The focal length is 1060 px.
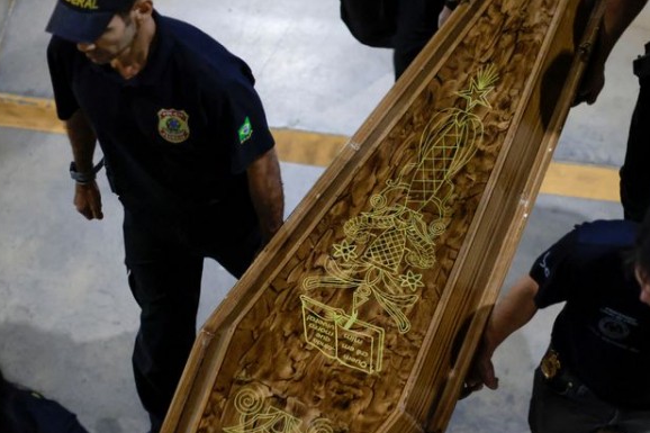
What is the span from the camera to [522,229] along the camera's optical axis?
3.11 meters

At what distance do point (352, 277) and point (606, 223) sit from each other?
777 mm

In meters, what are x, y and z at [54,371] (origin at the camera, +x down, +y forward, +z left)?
(0.55, 3.76, 0.95)

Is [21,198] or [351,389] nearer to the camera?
[351,389]

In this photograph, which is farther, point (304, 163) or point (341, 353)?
point (304, 163)

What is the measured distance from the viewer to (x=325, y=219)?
3002 millimetres

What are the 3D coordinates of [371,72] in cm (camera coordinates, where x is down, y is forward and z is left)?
(-61, 449, -20)

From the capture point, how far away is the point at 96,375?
3.74 m

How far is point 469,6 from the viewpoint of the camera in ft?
11.0

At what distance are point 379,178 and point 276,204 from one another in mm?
324

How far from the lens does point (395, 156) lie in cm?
313

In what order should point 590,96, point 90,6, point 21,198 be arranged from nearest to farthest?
1. point 90,6
2. point 590,96
3. point 21,198

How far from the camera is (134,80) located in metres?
2.72

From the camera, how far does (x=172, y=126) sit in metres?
2.78

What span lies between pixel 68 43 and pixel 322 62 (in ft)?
6.08

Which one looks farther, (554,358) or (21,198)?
(21,198)

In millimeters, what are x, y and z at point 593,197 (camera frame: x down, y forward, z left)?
(-76, 4097, -1052)

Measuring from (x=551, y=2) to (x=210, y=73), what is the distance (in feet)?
4.12

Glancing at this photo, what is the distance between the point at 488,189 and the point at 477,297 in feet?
1.10

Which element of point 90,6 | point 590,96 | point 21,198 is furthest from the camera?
point 21,198

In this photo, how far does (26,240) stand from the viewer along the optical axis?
4.08m

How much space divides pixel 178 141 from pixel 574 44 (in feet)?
4.51

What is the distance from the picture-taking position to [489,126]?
318 cm
